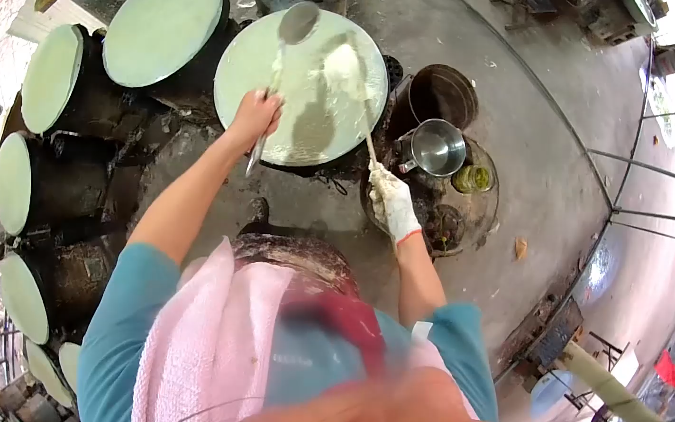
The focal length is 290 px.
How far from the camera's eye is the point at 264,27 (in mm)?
571

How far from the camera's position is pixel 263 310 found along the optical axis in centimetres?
25.9

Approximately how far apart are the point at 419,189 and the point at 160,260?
625 mm

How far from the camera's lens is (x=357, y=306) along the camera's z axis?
1.210 feet

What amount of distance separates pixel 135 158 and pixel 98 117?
428 millimetres

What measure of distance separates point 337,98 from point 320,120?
59 mm

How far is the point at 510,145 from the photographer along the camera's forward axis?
1368mm

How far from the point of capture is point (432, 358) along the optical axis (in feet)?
0.851

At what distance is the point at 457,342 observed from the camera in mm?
333

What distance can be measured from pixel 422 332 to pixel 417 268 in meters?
0.220

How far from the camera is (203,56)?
584mm

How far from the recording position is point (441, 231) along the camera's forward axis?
749 mm

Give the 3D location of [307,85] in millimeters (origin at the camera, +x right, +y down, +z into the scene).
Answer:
(-63, -270, 586)

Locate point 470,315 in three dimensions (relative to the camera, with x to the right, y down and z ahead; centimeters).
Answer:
(20.2, 15.9, 39.0)

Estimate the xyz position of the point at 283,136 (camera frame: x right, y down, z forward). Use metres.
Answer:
(-0.114, -0.157, 0.594)

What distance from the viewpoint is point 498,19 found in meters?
1.351
